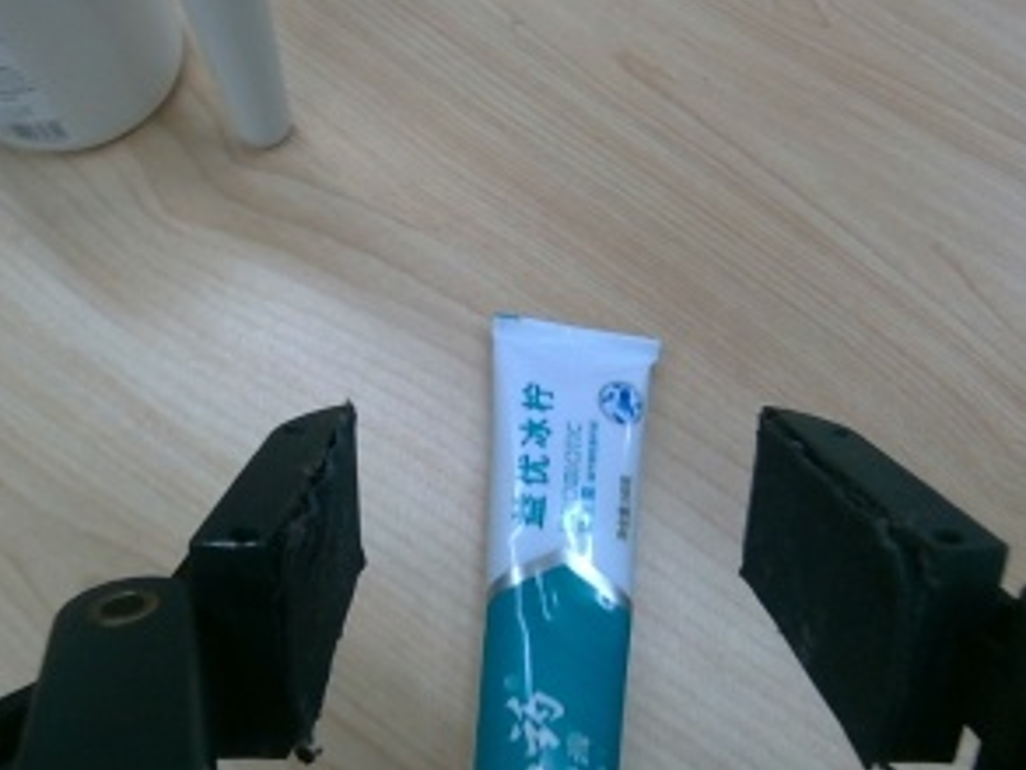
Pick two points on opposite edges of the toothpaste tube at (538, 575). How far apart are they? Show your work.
True size: about 3.4 cm
Endpoints: (488, 573), (631, 579)
Size in pixels = sqrt((631 - 488)^2 + (579 - 573)^2) = 143 px
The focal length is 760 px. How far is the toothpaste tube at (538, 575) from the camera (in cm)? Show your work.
Depth = focal length * true size / size in pixels = 760 * 3.4 / 143 = 18.1 cm
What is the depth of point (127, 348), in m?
0.21
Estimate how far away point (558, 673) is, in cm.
16.9
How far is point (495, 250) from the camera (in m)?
0.22
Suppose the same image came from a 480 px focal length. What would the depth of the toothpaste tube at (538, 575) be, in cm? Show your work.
Depth = focal length * true size / size in pixels = 480 * 3.4 / 143 = 11.4 cm
